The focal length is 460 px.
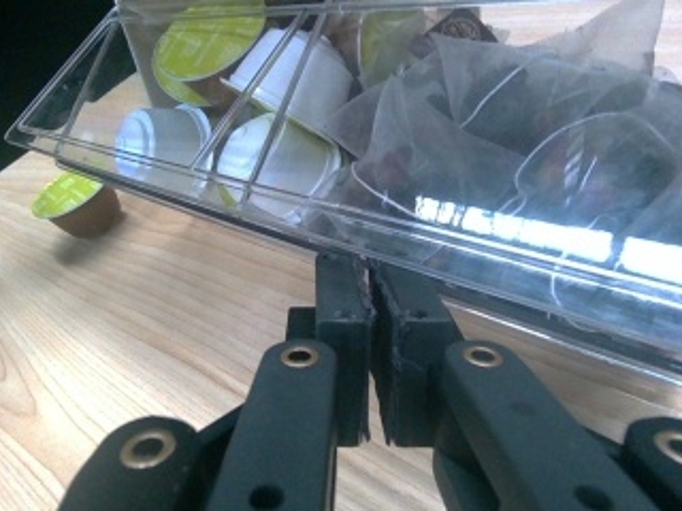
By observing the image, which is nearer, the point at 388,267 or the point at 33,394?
the point at 388,267

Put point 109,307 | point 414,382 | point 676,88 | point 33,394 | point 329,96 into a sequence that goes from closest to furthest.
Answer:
point 414,382
point 676,88
point 329,96
point 33,394
point 109,307

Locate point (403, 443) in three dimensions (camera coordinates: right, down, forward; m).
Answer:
(0.011, 0.033, 0.081)

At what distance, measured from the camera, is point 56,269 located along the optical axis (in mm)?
293

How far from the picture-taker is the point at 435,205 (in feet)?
0.433

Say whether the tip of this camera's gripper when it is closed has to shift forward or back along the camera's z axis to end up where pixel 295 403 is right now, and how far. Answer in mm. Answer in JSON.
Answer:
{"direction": "back", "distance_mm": 52}

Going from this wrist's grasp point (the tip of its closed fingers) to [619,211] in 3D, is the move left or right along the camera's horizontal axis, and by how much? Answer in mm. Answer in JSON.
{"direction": "right", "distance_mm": 63}

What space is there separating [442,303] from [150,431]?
2.07 inches

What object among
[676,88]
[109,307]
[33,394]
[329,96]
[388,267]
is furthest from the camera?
[109,307]

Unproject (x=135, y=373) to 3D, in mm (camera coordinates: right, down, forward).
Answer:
(-98, 56, 215)

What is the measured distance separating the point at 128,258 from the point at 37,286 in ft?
0.218

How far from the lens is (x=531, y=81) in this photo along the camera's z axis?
0.488 ft

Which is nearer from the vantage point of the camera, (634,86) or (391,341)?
(391,341)

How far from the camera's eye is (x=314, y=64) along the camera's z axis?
169mm

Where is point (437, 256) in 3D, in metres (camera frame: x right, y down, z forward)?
(0.024, 0.000, 0.114)

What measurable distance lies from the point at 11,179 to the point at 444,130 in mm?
429

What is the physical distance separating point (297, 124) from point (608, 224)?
10.7 cm

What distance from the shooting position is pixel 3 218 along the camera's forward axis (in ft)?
1.191

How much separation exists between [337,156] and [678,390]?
0.457ft

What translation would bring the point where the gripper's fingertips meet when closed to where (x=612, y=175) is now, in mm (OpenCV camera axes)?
(65, -29, 7)

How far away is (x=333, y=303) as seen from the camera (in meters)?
0.085

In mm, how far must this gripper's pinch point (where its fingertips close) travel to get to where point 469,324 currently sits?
89

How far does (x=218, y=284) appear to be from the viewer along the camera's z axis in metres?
0.242

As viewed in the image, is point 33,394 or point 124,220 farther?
point 124,220

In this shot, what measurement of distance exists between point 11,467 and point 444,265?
0.694 feet

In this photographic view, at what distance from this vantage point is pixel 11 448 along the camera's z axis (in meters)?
0.203

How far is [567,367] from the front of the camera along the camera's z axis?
0.165 meters
